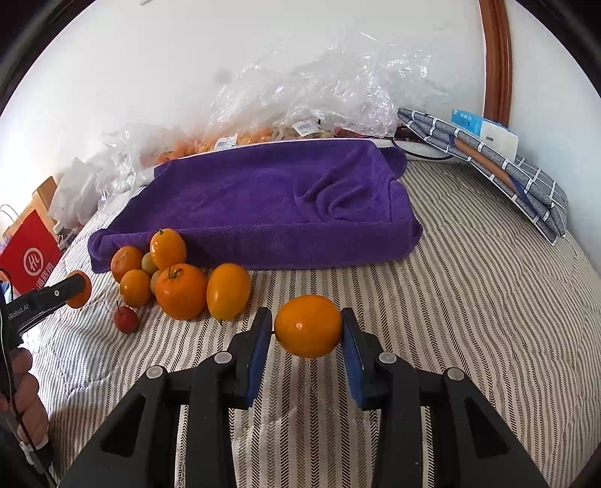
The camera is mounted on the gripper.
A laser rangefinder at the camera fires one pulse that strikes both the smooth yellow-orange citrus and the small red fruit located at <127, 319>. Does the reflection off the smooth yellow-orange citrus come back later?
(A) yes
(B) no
(B) no
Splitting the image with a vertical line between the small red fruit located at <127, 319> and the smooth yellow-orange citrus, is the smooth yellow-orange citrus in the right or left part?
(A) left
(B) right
(B) right
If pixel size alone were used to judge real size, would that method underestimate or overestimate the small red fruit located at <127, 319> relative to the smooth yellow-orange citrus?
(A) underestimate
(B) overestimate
(A) underestimate
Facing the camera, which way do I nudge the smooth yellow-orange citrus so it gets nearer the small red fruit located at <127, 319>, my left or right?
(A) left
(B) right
(B) right
